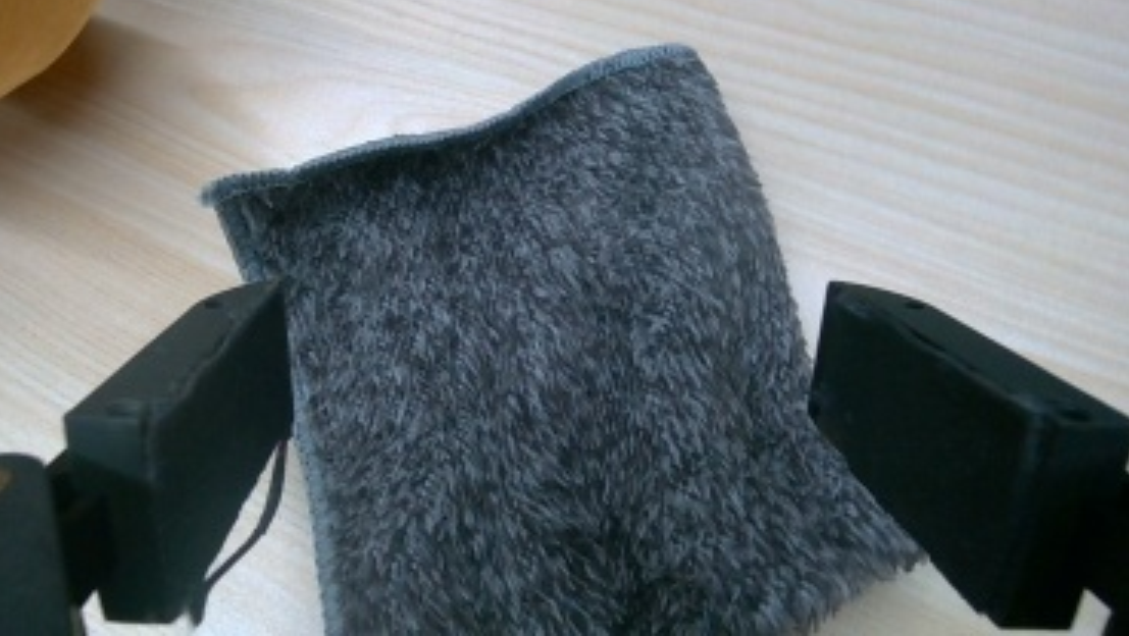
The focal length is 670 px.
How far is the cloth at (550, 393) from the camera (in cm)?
15.9
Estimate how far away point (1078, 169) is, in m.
0.195
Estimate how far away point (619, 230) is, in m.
0.168
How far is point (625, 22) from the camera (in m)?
0.229
